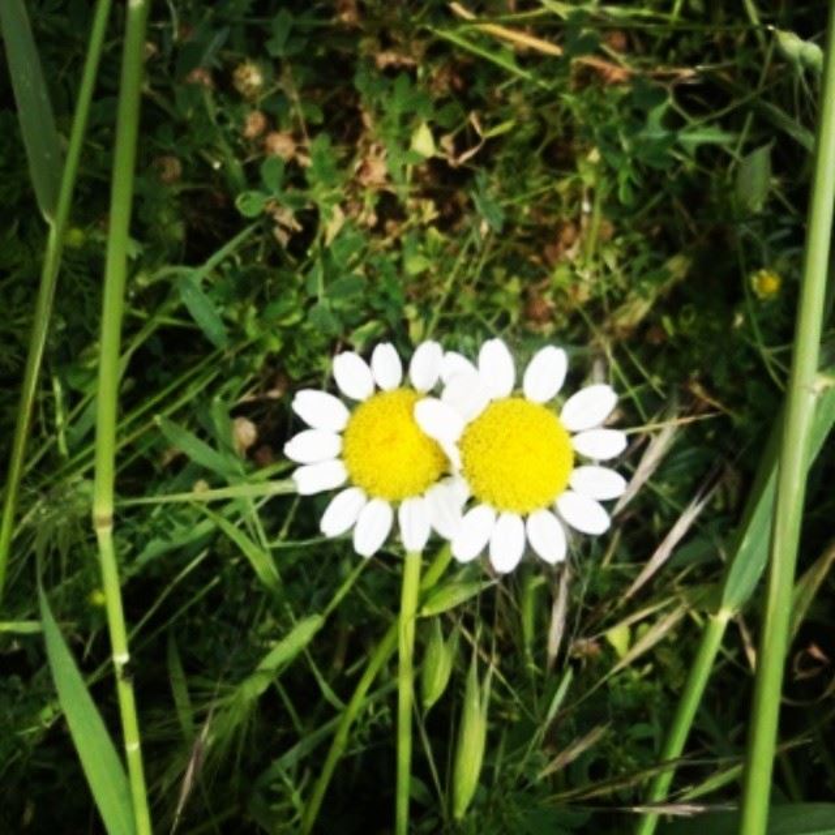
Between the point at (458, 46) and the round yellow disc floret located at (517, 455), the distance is 85 mm.
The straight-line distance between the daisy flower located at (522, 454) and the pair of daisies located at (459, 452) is 8 mm.
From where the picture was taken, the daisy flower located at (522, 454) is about 299 mm away.
